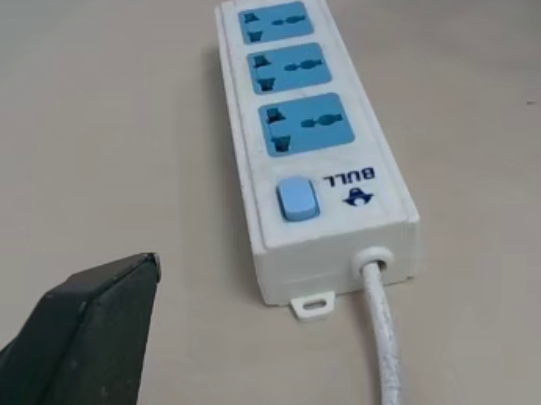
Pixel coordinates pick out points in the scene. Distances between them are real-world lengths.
point (123, 391) ↔ point (119, 197) distance = 18.7 cm.
estimated depth of point (488, 306) = 20.4 cm.
nearer the camera, point (123, 391) or point (355, 19) = Point (123, 391).
point (301, 250) distance from point (502, 165) = 10.5 cm.
distance from camera to point (502, 165) = 25.1 cm.
depth gap point (119, 197) vs point (301, 250) = 6.7 cm.
point (303, 132) camera distance = 22.9 cm.
